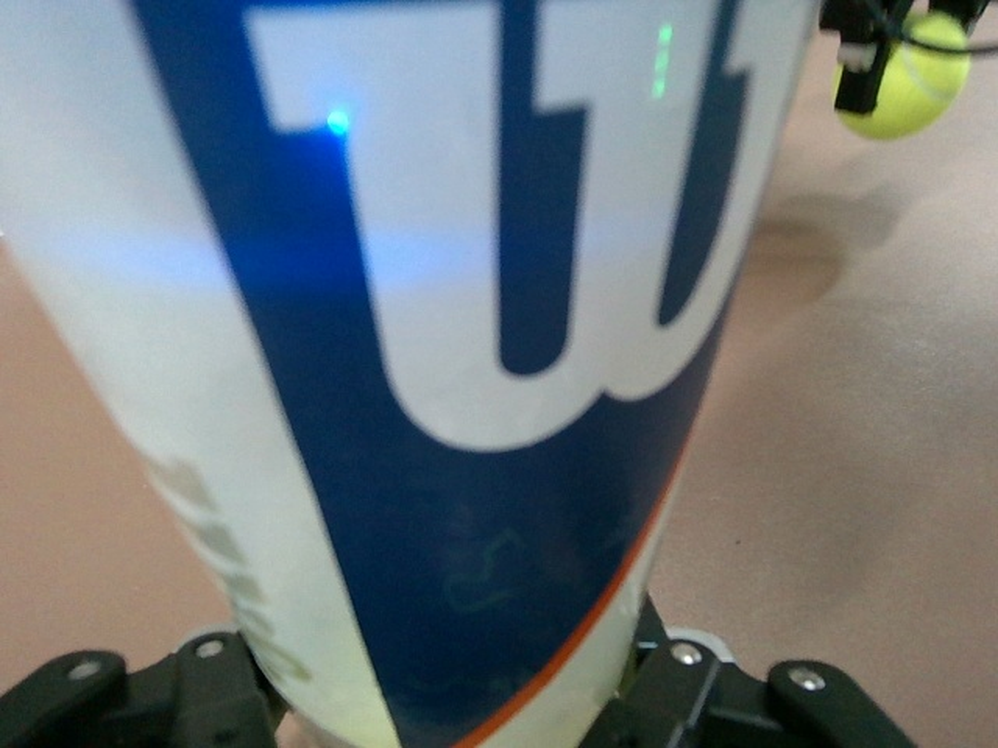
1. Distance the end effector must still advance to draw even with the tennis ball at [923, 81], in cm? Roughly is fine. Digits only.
17
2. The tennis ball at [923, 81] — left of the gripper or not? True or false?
False
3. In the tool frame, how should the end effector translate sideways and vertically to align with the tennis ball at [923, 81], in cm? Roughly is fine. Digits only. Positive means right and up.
[23, 21]
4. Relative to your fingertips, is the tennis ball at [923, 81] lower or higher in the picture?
Higher
